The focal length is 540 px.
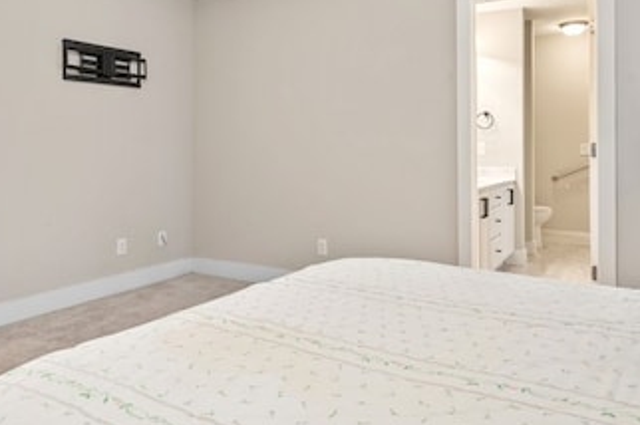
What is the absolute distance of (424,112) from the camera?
3.69m

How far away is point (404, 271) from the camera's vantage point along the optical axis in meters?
2.20

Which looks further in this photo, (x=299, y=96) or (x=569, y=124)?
(x=569, y=124)

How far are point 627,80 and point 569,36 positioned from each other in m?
3.79

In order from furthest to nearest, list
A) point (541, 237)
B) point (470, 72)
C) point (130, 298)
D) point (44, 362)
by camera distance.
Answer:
point (541, 237), point (130, 298), point (470, 72), point (44, 362)

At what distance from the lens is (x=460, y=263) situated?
12.0ft

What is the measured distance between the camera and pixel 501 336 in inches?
56.7

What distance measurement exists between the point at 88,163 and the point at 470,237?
2767 mm

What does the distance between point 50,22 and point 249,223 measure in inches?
82.8

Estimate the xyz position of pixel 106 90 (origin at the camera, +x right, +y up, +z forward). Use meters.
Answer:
(-1.62, 0.94, 4.07)

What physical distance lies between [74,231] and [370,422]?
3.48 meters

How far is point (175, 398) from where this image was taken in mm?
1107

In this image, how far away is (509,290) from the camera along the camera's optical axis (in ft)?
6.15

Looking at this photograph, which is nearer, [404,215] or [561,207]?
[404,215]

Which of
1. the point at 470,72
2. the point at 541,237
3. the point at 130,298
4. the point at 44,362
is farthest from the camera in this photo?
the point at 541,237

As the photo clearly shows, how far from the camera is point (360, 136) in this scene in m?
3.98

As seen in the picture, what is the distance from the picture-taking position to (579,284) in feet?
6.40

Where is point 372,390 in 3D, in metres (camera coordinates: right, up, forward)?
(0.11, -0.35, 1.14)

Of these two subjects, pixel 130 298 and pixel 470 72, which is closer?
pixel 470 72

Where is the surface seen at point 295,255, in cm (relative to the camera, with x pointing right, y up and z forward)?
(-20, -32, 439)

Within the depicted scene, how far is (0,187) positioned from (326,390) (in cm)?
316

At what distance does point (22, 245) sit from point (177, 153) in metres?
1.49

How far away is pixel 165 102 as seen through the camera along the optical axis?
4565mm
